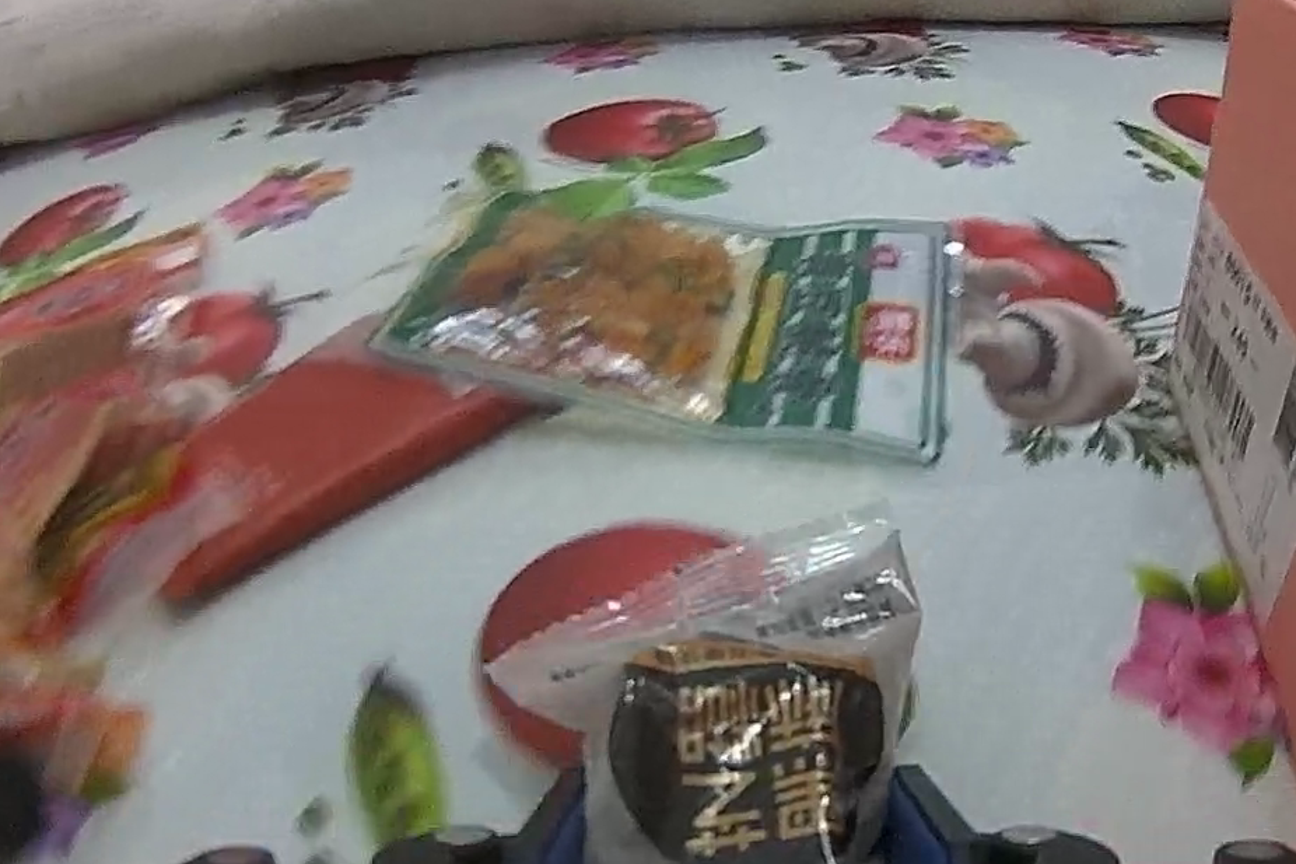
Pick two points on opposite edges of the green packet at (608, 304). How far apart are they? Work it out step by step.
Real span ~ 14.6 cm
Edge pixels: (418, 281), (946, 345)
Span in pixels = sqrt((946 - 418)**2 + (345 - 281)**2) = 532 px
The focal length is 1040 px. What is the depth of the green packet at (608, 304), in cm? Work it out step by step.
Depth = focal length * real span / span in pixels = 1040 * 14.6 / 532 = 28.5 cm
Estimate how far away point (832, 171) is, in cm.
35.2
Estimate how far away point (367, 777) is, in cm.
18.6
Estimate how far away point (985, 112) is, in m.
0.393
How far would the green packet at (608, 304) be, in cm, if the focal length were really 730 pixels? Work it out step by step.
Depth = focal length * real span / span in pixels = 730 * 14.6 / 532 = 20.0 cm
